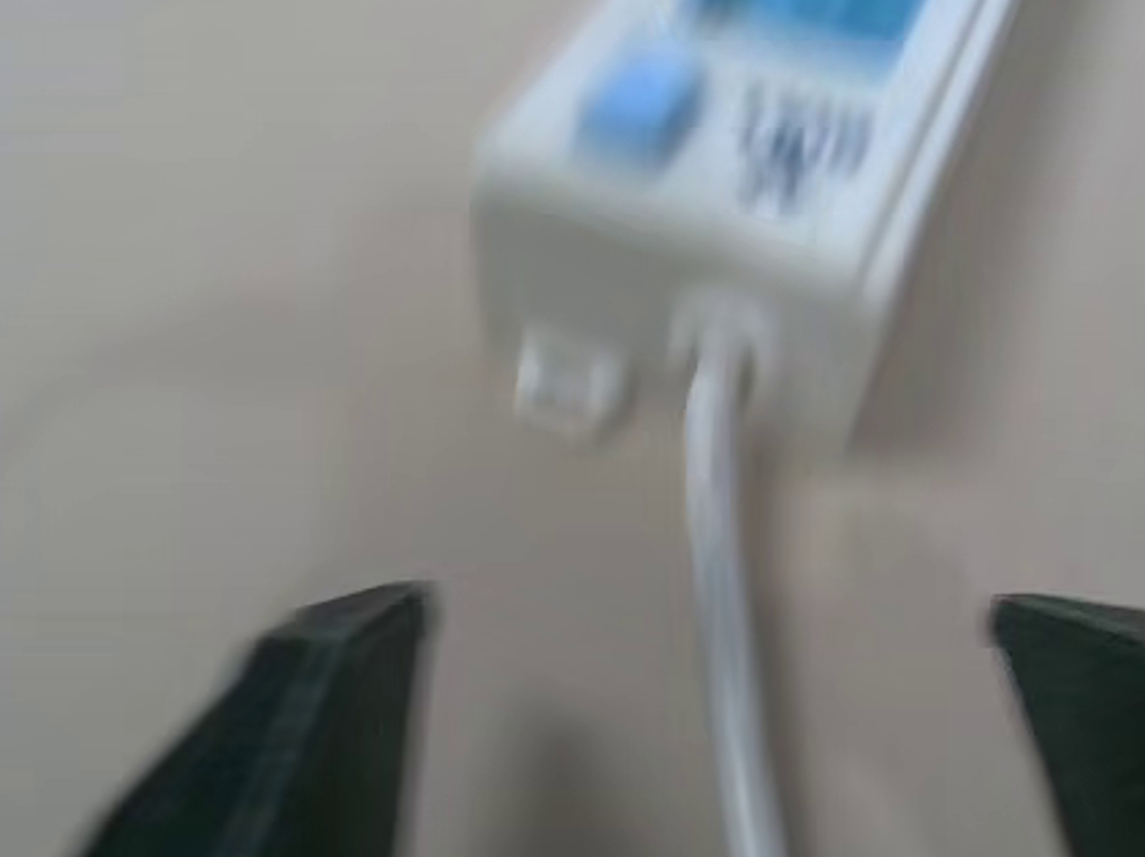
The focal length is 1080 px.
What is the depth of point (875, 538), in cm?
15.7
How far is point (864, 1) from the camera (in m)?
0.174
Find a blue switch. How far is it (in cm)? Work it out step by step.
Location: (638, 112)
Edge pixels: (596, 87), (696, 120)
Span in the image = √((696 − 596)² + (120 − 87)²) = 105 px
Real span ≈ 1.6 cm
Distance = focal length × real span ÷ span in the image = 1080 × 1.6 ÷ 105 = 16.5 cm
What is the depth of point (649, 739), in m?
0.133
